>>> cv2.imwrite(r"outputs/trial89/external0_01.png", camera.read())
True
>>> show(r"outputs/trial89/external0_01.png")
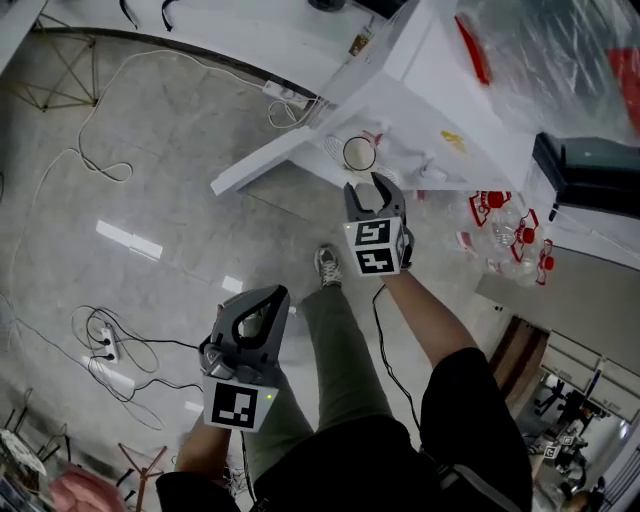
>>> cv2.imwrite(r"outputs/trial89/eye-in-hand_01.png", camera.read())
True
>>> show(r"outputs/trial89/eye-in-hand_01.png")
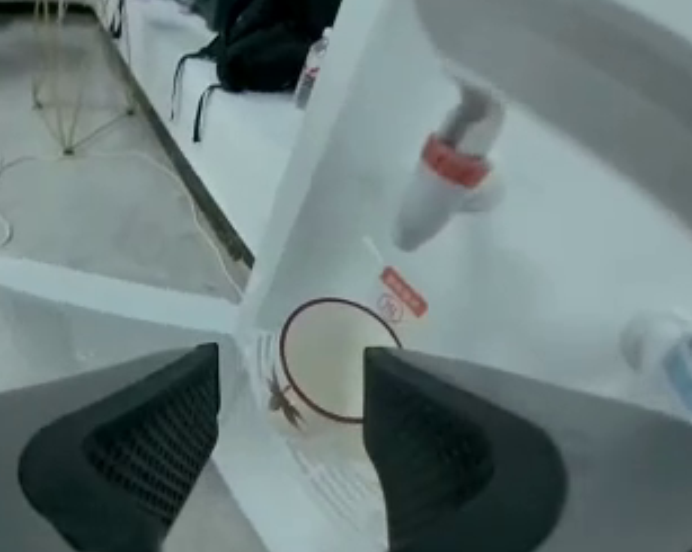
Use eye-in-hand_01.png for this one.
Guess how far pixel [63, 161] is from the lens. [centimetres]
roughly 91.1 cm
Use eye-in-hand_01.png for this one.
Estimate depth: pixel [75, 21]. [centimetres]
roughly 173.9 cm
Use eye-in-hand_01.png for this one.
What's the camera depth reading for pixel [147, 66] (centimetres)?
roughly 114.0 cm
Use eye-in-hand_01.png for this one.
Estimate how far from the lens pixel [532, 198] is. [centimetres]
roughly 15.5 cm
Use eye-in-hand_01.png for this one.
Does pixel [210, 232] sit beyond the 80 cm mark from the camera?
yes
